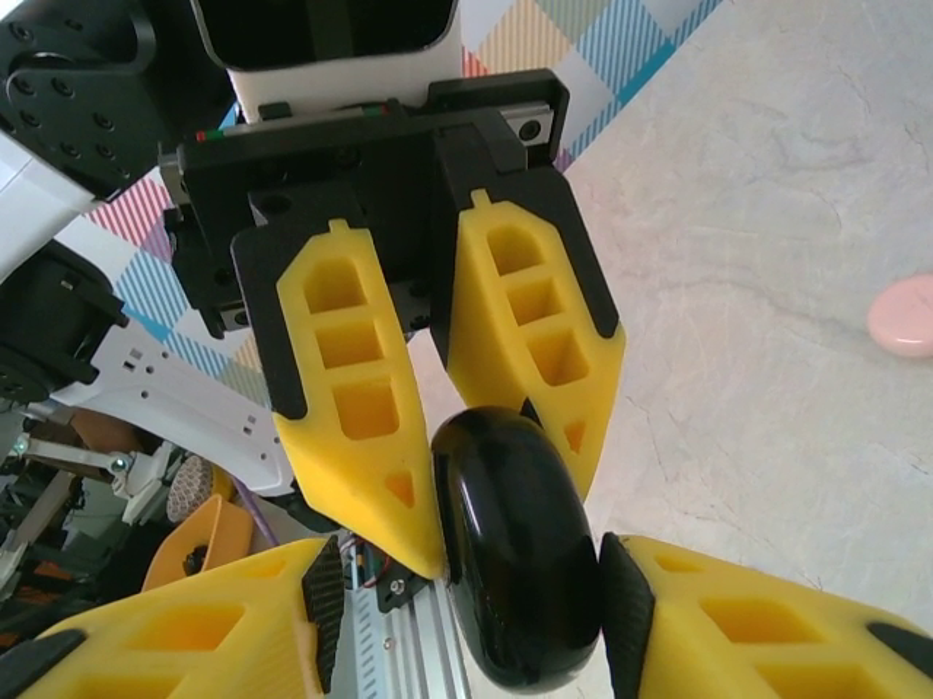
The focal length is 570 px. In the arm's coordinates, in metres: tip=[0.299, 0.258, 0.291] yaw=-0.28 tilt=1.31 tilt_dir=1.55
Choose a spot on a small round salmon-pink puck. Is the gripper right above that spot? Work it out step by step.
Small round salmon-pink puck: pixel (901, 312)
Going straight down, the gripper lands at: (468, 567)
Gap right in the image ~ 0.089 m
Gap up in the image ~ 0.195 m
Image right, in the arm's axes = (cos(yaw), sin(yaw)) = (cos(-0.28), sin(-0.28)) = (0.961, -0.276)
Image up, in the arm's axes = (-sin(yaw), cos(yaw)) = (0.276, 0.961)
Move = gap right * image right + gap up * image up = 0.089 * (0.961, -0.276) + 0.195 * (0.276, 0.961) = (0.139, 0.163) m
Target = tip + move = (0.299, 0.258) + (0.139, 0.163) = (0.438, 0.421) m
Distance to move = sqrt(0.139**2 + 0.163**2) = 0.214 m
Lined up (within 0.02 m)? 0.214 >= 0.02, so no
